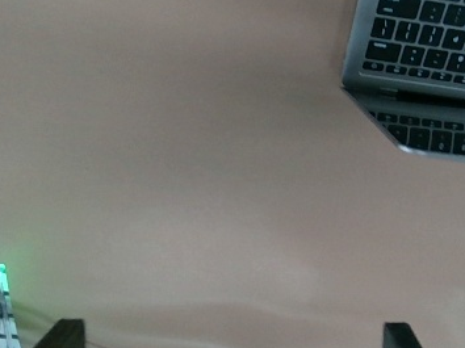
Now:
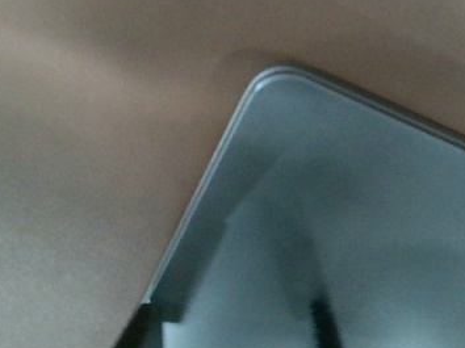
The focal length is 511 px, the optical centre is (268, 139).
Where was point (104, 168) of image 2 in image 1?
out of view
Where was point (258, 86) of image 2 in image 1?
out of view
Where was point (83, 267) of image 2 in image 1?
out of view
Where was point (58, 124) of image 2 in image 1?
out of view
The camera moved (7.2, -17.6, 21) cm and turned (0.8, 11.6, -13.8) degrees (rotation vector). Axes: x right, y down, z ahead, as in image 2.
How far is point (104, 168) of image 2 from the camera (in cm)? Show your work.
In image 1: out of view, so can't triangulate
Depth by eye ~ 14.0 cm
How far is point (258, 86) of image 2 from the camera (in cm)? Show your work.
In image 1: out of view, so can't triangulate
Depth by eye ~ 12.3 cm
